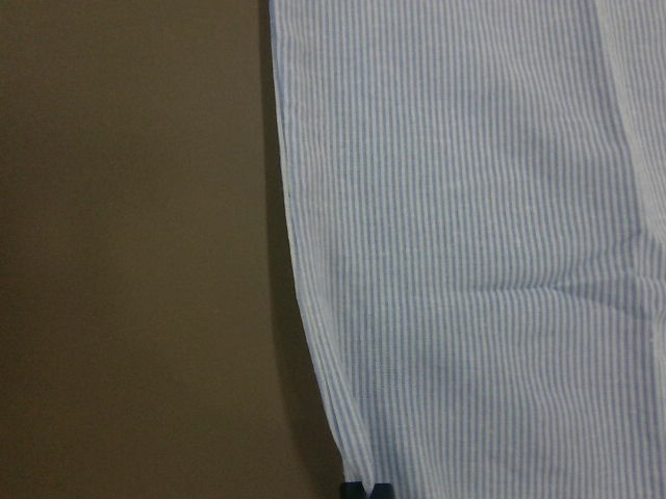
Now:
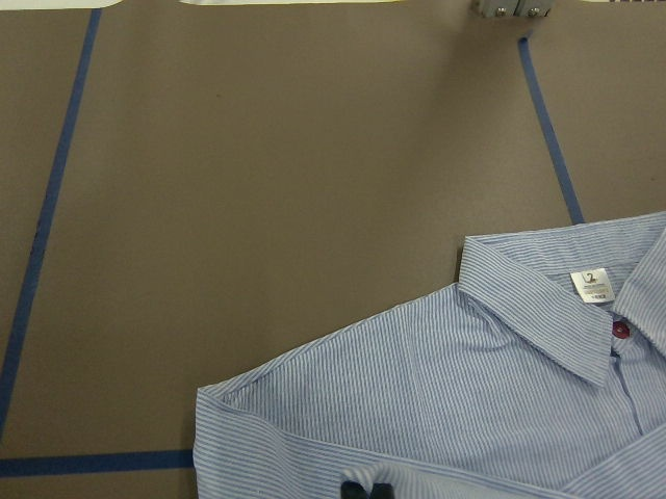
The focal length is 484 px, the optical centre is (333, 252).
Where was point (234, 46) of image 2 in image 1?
out of view
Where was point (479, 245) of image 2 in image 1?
out of view
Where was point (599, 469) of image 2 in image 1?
out of view
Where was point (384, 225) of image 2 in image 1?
out of view
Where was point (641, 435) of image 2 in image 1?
out of view
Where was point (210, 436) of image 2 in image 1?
out of view
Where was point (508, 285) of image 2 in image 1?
out of view
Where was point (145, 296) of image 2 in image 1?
out of view
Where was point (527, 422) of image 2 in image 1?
out of view
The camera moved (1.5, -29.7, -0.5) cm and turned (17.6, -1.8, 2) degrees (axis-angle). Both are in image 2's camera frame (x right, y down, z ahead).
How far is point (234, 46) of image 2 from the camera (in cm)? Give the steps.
Match in image 1: out of view, so can't triangulate
Depth ≈ 44.0 cm
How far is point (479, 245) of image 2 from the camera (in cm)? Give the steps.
Match in image 1: out of view, so can't triangulate
Depth ≈ 34.6 cm
